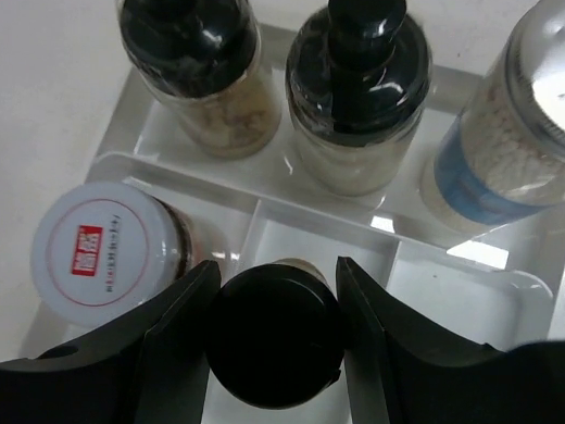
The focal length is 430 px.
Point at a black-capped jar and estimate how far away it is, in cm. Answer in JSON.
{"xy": [189, 29], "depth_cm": 17.4}
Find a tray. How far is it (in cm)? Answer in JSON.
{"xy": [491, 288], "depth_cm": 24.8}
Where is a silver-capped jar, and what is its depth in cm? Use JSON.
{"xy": [544, 136], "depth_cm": 12.3}
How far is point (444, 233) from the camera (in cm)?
25.9
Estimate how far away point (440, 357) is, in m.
0.06
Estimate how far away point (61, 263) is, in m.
0.18
